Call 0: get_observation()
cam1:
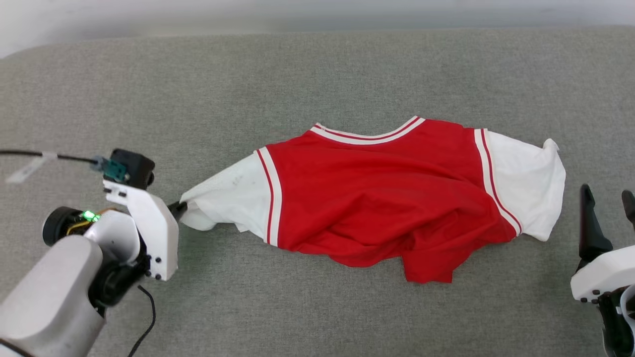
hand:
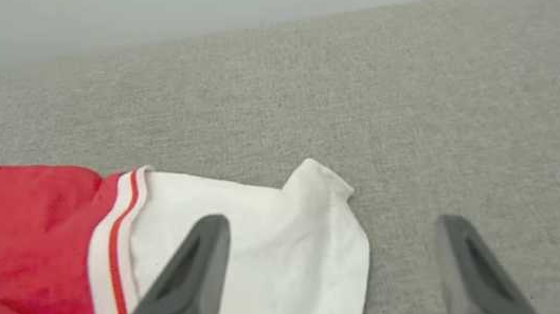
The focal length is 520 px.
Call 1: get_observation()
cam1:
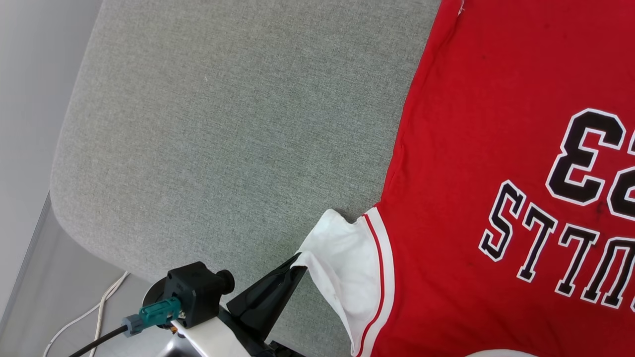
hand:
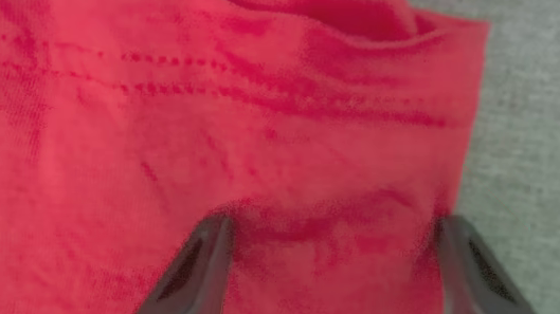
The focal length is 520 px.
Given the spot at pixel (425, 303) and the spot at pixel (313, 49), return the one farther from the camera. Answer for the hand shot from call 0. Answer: The spot at pixel (313, 49)
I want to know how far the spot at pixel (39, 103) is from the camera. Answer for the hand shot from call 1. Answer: Roughly 11.2 centimeters
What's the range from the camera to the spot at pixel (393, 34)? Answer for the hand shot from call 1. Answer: Roughly 10.1 centimeters
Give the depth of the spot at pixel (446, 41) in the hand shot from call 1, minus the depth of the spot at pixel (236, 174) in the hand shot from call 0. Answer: -16.0 centimeters
